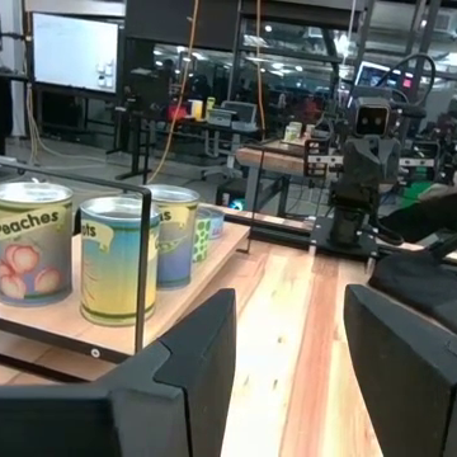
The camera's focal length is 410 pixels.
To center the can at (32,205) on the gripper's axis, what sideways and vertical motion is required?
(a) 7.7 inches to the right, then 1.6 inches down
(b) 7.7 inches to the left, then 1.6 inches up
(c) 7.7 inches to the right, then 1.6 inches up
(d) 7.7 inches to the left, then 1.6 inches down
(d) 7.7 inches to the left, then 1.6 inches down
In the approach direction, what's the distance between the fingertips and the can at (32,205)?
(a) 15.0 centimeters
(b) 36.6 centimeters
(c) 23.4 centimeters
(c) 23.4 centimeters
